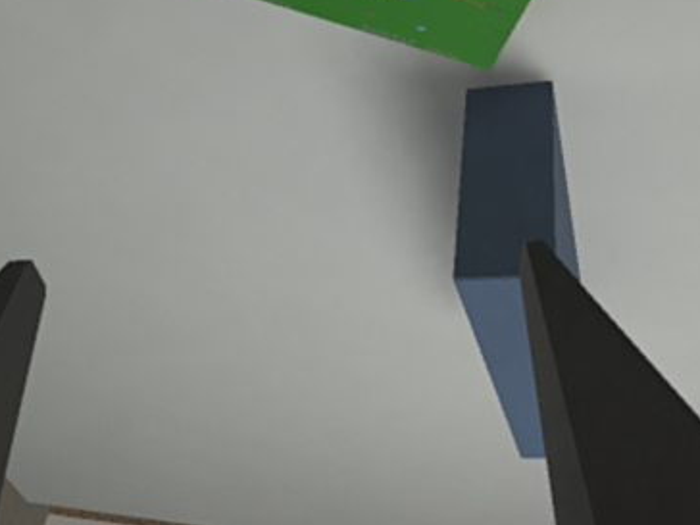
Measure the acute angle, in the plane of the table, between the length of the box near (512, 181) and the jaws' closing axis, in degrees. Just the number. 76
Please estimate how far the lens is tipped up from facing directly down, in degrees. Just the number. 59
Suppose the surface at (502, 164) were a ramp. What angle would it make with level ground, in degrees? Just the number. 90
